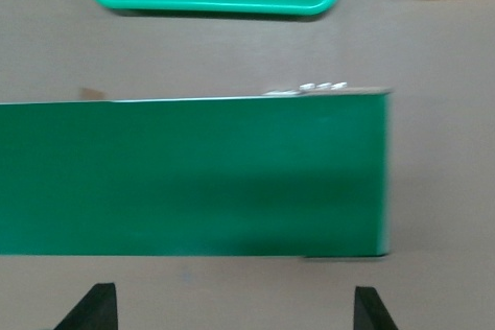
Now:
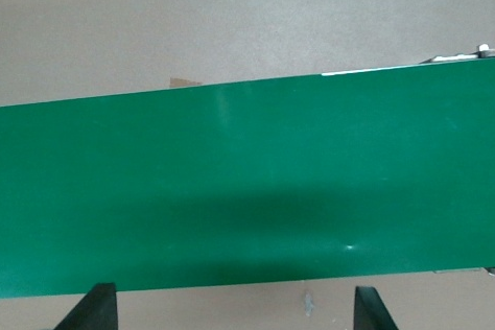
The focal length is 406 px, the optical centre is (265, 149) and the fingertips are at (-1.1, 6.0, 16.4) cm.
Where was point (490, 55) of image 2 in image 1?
[308, 94]
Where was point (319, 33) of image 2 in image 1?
[200, 59]
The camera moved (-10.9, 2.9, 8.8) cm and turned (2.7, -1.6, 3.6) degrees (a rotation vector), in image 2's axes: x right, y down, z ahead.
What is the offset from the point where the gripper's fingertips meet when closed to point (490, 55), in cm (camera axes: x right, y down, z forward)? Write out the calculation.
In image 1: (308, 94)
Lens distortion: small
With the camera's turn undone = (308, 94) rotated by (-2.7, 1.6, -3.6) degrees = (316, 110)
Shift in x = 316 - 490 = -174 px
Pixels from centre = 316 - 265 = 51 px
Depth = (focal length * move right - pixels from centre * move ahead) / shift = (406 * (-10.9) - 51 * 8.8) / (-174) = (-4425.4 - 448.8) / (-174) = -4874.2 / (-174) = 28.0 cm
Right of the camera: about 15.7 cm
Down from the camera: about -6.6 cm
From the fingertips = (right, down, depth) - fingertips = (15.7, -6.6, 28.0) - (-1.1, 6.0, 16.4) = (16.8, -12.6, 11.6) cm
Would closing now pinch that exact spot? no
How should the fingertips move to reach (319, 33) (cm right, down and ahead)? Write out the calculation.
In image 1: (200, 59)
Lens distortion: small
With the camera's turn undone = (200, 59) rotated by (-2.7, 1.6, -3.6) degrees = (207, 83)
Shift in x = 207 - 319 = -112 px
Pixels from centre = 207 - 265 = -58 px
Depth = (focal length * move right - pixels from centre * move ahead) / shift = (406 * (-10.9) - (-58) * 8.8) / (-112) = (-4425.4 - (-510.4)) / (-112) = -3915 / (-112) = 35.0 cm
Right of the camera = (x - centre x) * depth / focal length = (319 - 265) * 35.0 / 406 = 4.7 cm
Down from the camera = (y - centre y) * depth / focal length = (33 - 149) * 35.0 / 406 = -10.0 cm
From the fingertips = (right, down, depth) - fingertips = (4.7, -10.0, 35.0) - (-1.1, 6.0, 16.4) = (5.8, -16.0, 18.6) cm
Would closing now pinch that exact spot? no
